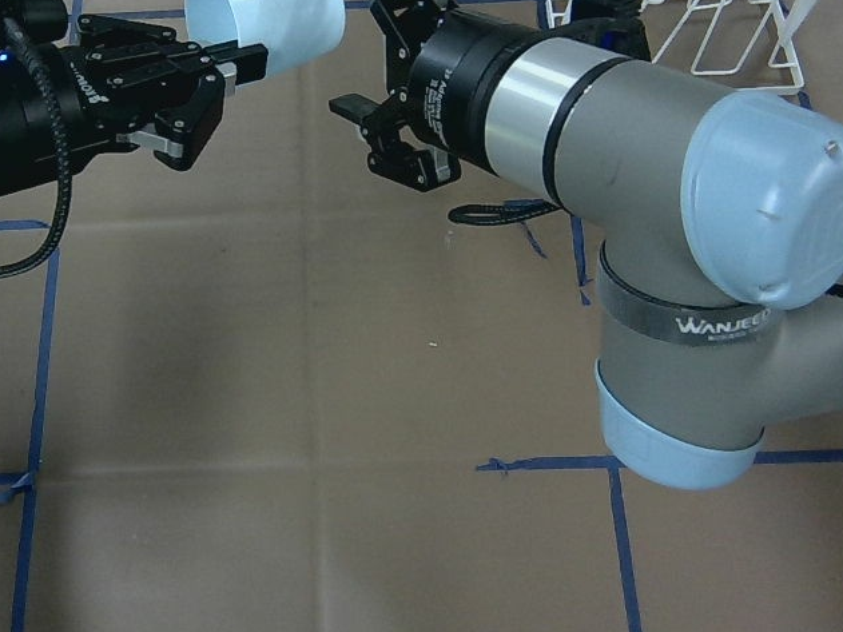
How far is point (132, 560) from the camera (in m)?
0.766
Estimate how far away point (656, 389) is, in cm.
41.5
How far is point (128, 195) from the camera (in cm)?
90.4
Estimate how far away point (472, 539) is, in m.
0.758
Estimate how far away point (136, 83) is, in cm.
49.8
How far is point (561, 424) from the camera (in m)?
0.792
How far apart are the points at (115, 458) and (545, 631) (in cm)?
37.4
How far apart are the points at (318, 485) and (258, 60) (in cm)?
39.0
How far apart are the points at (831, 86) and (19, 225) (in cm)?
79.9
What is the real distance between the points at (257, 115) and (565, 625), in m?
0.532
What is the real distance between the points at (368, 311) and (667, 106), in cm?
49.0
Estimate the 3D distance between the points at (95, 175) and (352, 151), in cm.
25.2
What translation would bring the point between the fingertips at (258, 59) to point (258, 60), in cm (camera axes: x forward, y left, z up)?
-1.5, -0.1, -0.3
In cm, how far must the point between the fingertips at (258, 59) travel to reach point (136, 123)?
10.9
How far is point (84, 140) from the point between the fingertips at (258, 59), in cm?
13.4
